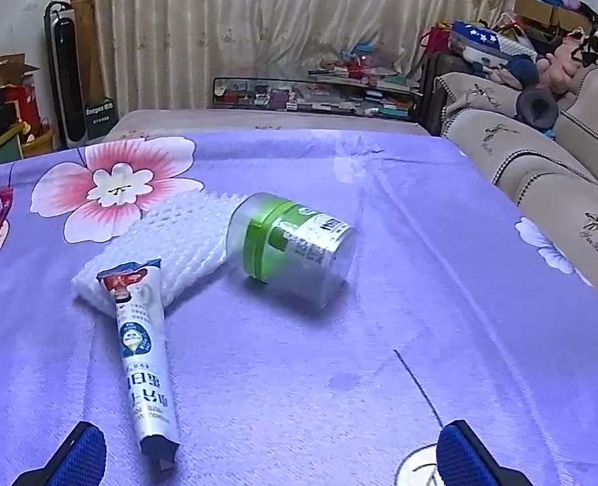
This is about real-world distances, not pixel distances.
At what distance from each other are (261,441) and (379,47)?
2913 mm

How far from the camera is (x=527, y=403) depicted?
0.673ft

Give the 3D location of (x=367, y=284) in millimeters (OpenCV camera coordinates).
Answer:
(46, 27, 276)

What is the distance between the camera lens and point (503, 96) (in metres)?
1.911

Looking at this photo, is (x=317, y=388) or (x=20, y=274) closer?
(x=317, y=388)

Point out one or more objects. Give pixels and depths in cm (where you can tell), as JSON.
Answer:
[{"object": "white foam net", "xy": [177, 240]}, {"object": "green-lidded clear jar", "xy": [294, 247]}, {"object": "toothpaste tube", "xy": [143, 357], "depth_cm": 16.1}]

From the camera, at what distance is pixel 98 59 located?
7.706 ft

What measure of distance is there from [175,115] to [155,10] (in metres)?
0.817

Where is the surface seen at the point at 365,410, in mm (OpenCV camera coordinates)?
(35, 84, 195)

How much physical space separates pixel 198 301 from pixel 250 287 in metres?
0.035

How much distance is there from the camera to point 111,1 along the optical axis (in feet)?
7.138

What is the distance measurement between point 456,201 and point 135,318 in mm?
326

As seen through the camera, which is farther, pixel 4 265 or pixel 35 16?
pixel 35 16

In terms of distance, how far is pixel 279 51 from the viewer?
2631 mm

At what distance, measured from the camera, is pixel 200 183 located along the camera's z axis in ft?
1.220

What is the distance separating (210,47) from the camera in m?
2.525

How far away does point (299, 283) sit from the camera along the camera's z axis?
241 mm

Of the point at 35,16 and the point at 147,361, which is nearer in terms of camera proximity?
the point at 147,361
